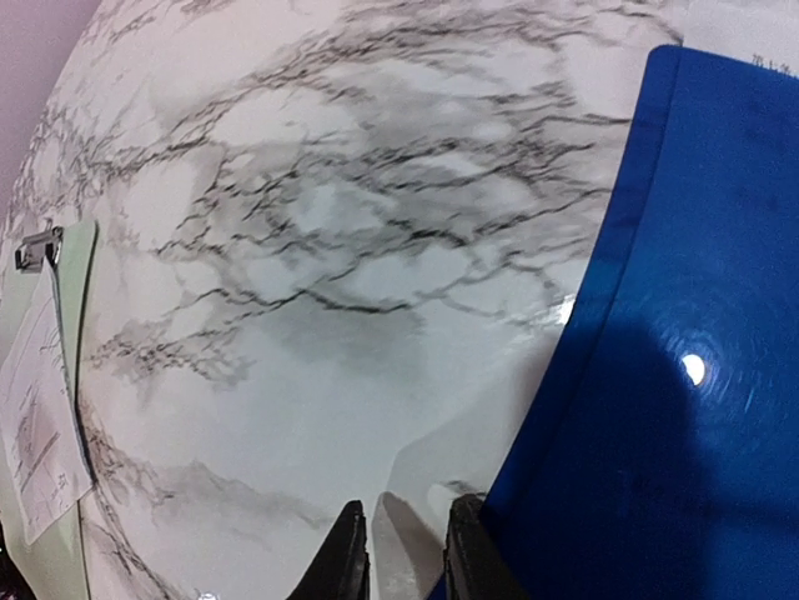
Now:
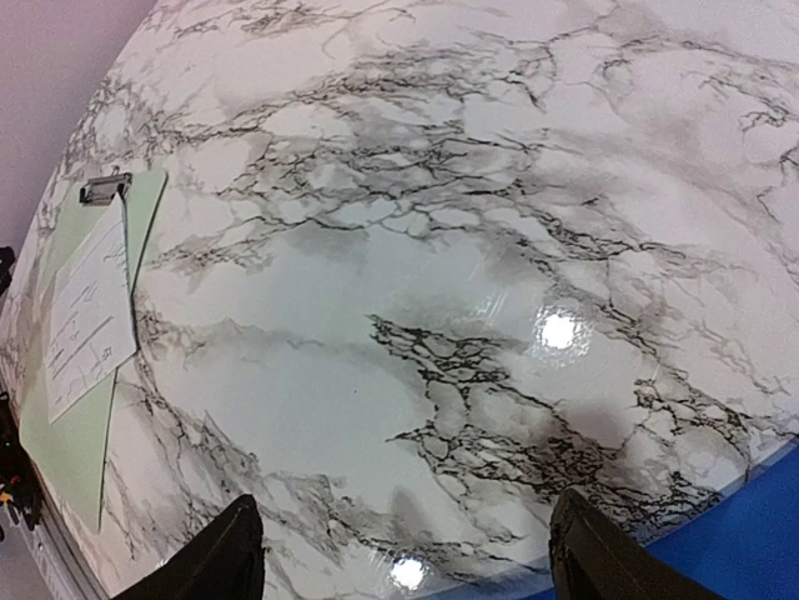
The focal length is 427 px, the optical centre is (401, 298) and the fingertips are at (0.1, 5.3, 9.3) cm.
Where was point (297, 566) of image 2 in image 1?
out of view
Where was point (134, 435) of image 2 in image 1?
[117, 592]
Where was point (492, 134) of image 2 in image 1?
[632, 105]
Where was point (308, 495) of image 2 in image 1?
out of view
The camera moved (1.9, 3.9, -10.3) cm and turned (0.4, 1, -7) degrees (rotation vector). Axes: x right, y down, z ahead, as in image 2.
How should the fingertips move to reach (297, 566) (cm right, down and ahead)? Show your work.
In image 1: out of view, so can't triangulate
Estimated depth ≈ 18.6 cm
Right of the camera ≈ -5.4 cm
Down from the camera ≈ 13.9 cm
Offset = (right, down, depth) − fingertips = (-5.4, 13.9, 18.6) − (0.1, 5.3, 9.3) = (-5.5, 8.6, 9.3) cm
Between the fingers? no
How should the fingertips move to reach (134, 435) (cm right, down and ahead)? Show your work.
In image 1: (117, 592)
Lens distortion: too large to triangulate
Estimated depth ≈ 25.1 cm
Right of the camera ≈ -19.0 cm
Down from the camera ≈ 9.7 cm
Offset = (right, down, depth) − fingertips = (-19.0, 9.7, 25.1) − (0.1, 5.3, 9.3) = (-19.1, 4.4, 15.8) cm
Between the fingers? no
